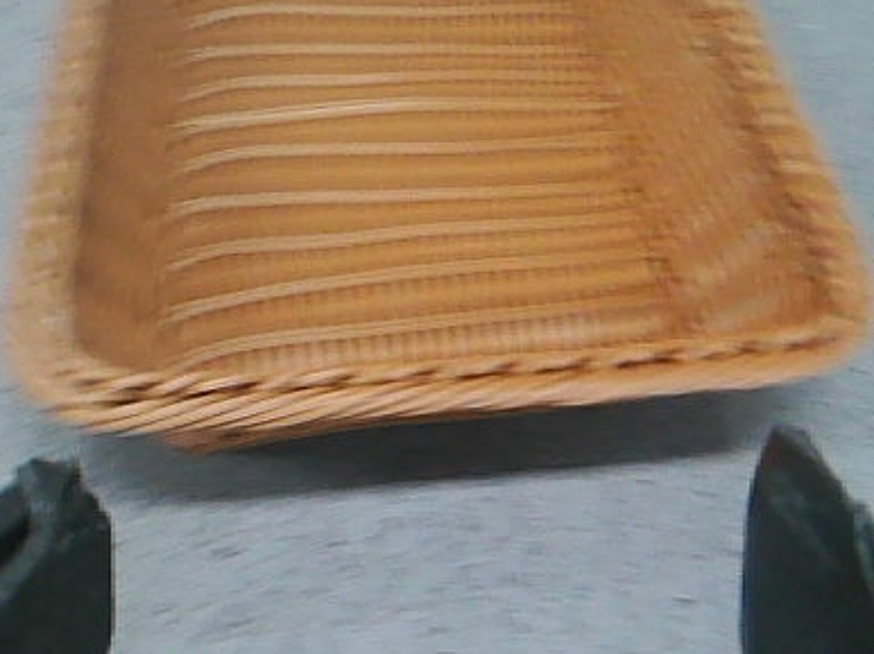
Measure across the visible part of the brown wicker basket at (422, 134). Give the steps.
Real size ≈ 23.9 cm
Edges: (46, 130), (804, 130)
Apparent size = 804 - 46 = 758 px
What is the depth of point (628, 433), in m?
0.362
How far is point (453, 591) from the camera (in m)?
0.323
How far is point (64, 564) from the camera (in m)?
0.098
